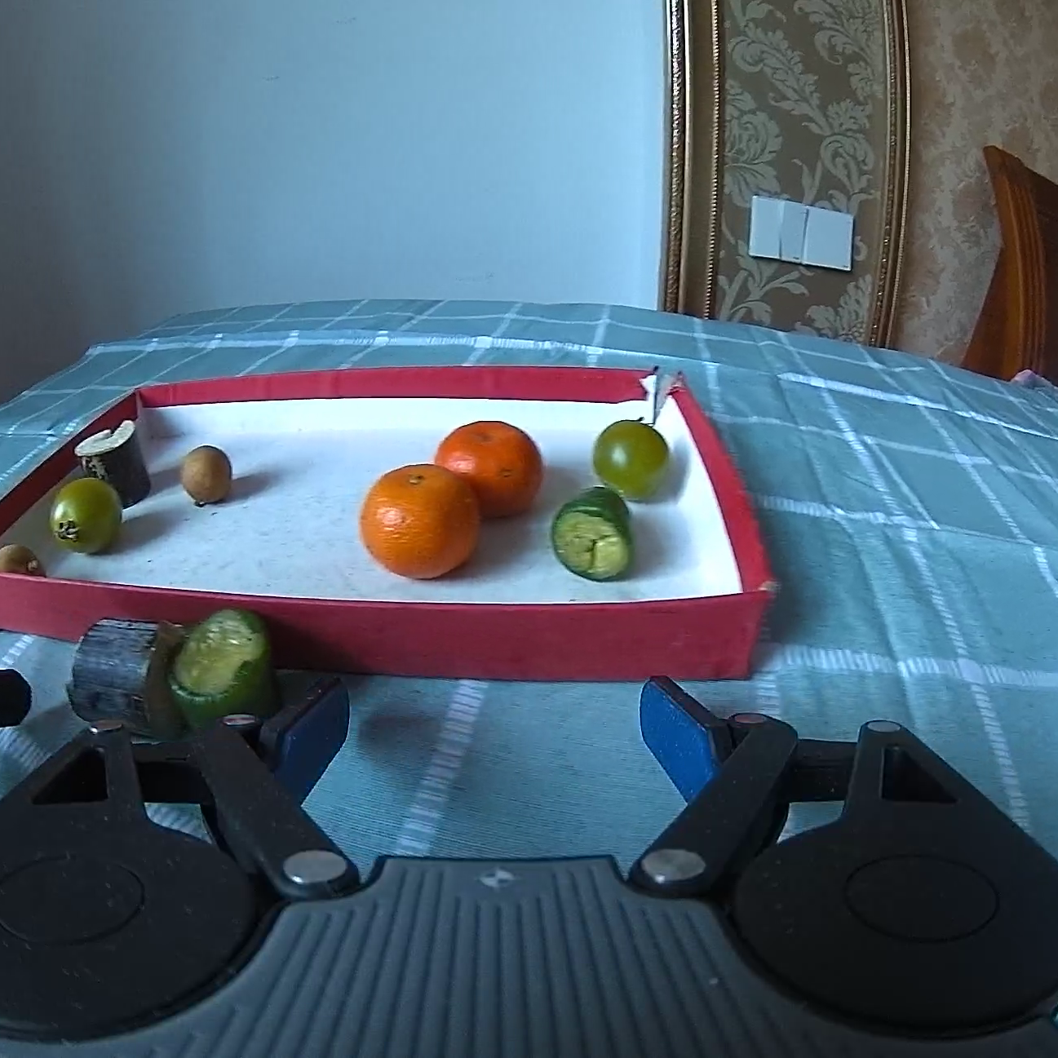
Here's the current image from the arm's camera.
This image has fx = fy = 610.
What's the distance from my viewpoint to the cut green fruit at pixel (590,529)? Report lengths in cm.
Roughly 21.1 centimetres
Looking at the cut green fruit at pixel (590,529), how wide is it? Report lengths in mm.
Roughly 28 millimetres
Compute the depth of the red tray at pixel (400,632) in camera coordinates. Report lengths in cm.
Roughly 16.9 centimetres
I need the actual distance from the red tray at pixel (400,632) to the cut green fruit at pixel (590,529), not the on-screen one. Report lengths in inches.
Roughly 3.1 inches
